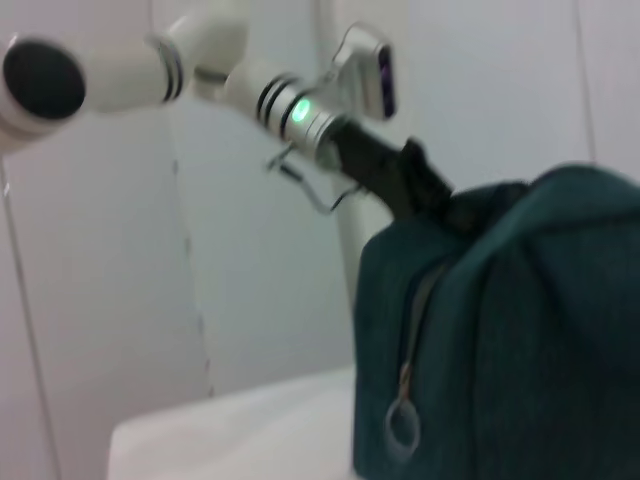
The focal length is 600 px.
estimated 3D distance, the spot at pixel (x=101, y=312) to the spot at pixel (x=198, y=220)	0.3m.
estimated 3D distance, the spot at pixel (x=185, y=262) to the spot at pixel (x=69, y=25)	0.5m.
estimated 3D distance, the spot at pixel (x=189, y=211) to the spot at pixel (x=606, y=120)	0.8m.
